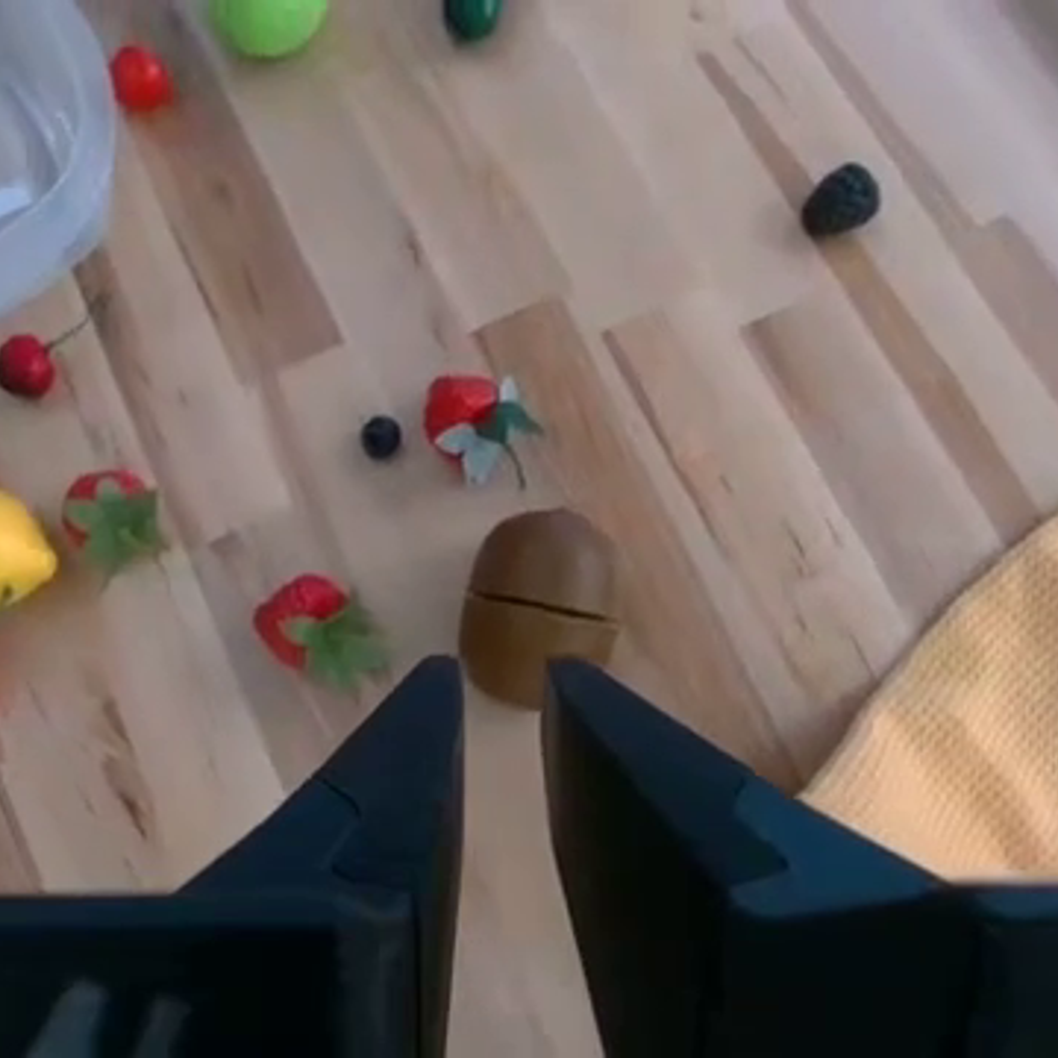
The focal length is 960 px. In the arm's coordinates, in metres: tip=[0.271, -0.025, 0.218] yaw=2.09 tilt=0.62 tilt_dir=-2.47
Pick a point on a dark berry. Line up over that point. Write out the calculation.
Dark berry: pixel (844, 204)
Where the gripper would land: (520, 755)
Gap right in the picture: about 0.124 m
Gap up in the picture: about 0.199 m
Picture right, in the arm's axes = (cos(yaw), sin(yaw)) = (cos(2.09), sin(2.09)) = (-0.496, 0.868)
Picture up, in the arm's axes = (-sin(yaw), cos(yaw)) = (-0.868, -0.496)
Move = gap right * picture right + gap up * picture up = 0.124 * (-0.496, 0.868) + 0.199 * (-0.868, -0.496) = (-0.234, 0.009) m
Target = tip + move = (0.271, -0.025) + (-0.234, 0.009) = (0.037, -0.016) m
Distance to move = sqrt((-0.234)^2 + 0.009^2) = 0.234 m
Already lined up (within 0.02 m)? 0.234 >= 0.02, so no
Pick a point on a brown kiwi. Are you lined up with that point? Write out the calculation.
Brown kiwi: pixel (542, 586)
Where the gripper would land: (520, 755)
Gap right in the picture: about 0.008 m
Gap up in the picture: about 0.050 m
Picture right, in the arm's axes = (cos(yaw), sin(yaw)) = (cos(2.09), sin(2.09)) = (-0.496, 0.868)
Picture up, in the arm's axes = (-sin(yaw), cos(yaw)) = (-0.868, -0.496)
Move = gap right * picture right + gap up * picture up = 0.008 * (-0.496, 0.868) + 0.050 * (-0.868, -0.496) = (-0.047, -0.018) m
Target = tip + move = (0.271, -0.025) + (-0.047, -0.018) = (0.224, -0.043) m
Distance to move = sqrt((-0.047)^2 + (-0.018)^2) = 0.050 m
Lined up (within 0.02 m)? 0.050 >= 0.02, so no
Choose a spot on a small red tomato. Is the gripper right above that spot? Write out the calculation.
Small red tomato: pixel (139, 72)
Where the gripper would land: (520, 755)
Gap right in the picture: about -0.147 m
Gap up in the picture: about 0.268 m
Picture right, in the arm's axes = (cos(yaw), sin(yaw)) = (cos(2.09), sin(2.09)) = (-0.496, 0.868)
Picture up, in the arm's axes = (-sin(yaw), cos(yaw)) = (-0.868, -0.496)
Move = gap right * picture right + gap up * picture up = -0.147 * (-0.496, 0.868) + 0.268 * (-0.868, -0.496) = (-0.160, -0.261) m
Target = tip + move = (0.271, -0.025) + (-0.160, -0.261) = (0.111, -0.286) m
Distance to move = sqrt((-0.160)^2 + (-0.261)^2) = 0.306 m
Lined up (within 0.02 m)? 0.306 >= 0.02, so no
